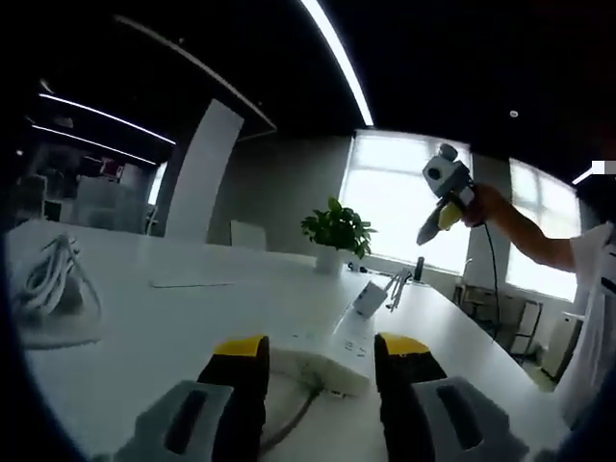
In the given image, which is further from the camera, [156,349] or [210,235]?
[210,235]

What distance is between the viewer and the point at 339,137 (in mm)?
2606

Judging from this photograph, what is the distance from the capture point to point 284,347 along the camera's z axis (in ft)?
0.49

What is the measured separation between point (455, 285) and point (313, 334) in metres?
2.46

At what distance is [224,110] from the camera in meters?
2.23

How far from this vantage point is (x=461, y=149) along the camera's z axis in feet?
6.56

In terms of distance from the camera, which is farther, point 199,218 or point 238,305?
point 199,218

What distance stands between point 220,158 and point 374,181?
2.11 m

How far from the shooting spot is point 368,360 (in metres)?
0.16

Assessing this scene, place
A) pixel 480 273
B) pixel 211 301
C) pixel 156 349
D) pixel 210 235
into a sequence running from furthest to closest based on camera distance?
pixel 210 235 → pixel 480 273 → pixel 211 301 → pixel 156 349

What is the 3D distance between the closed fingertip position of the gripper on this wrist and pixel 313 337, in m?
0.06

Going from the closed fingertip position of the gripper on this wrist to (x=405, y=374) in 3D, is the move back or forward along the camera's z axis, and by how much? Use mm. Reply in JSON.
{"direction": "back", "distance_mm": 59}

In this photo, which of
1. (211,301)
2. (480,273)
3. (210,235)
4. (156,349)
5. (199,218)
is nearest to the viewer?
(156,349)

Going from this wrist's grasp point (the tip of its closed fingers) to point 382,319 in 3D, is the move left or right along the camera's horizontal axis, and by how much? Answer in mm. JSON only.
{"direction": "right", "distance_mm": 138}

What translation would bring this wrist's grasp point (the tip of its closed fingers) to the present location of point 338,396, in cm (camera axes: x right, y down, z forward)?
(2.0, 7.1, 0.3)

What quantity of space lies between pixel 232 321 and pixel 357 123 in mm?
2975

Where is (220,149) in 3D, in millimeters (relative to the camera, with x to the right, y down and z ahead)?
(-1328, -1281, 2413)

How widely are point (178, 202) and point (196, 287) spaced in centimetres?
239.1

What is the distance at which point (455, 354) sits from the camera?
0.22 m

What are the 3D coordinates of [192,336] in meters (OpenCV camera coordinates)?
(-0.119, 0.091, 0.155)

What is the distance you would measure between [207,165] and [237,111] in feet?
3.17

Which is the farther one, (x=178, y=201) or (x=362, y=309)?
(x=178, y=201)

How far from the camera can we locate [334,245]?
0.93 metres

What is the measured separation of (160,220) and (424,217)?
328.3 cm

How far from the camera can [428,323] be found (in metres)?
0.38

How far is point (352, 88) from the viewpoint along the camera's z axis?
5.300 ft

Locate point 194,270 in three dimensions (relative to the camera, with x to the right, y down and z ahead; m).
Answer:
(-0.259, 0.062, 0.378)
